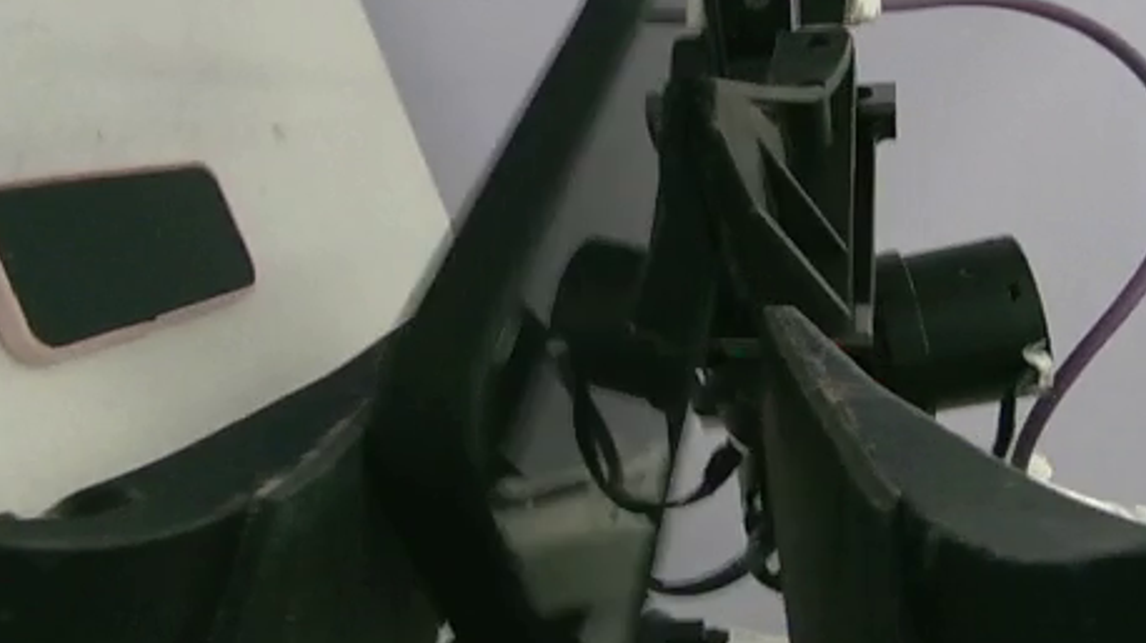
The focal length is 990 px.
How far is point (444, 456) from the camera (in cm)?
8.9
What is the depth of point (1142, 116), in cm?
74.2
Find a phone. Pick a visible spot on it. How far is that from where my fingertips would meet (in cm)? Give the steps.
Where the fingertips would meet: at (617, 322), depth ~ 14.9 cm
Phone: at (86, 261), depth ~ 40.8 cm
Ahead = object depth - fingertip depth = 40.8 - 14.9 = 25.9 cm
Right of the fingertips ~ -23.1 cm
Down from the fingertips ~ 0.5 cm
Total distance = sqrt(ahead**2 + right**2 + down**2) = sqrt(25.9**2 + (-23.1)**2 + 0.5**2) = 34.7 cm
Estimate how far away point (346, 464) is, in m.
0.088
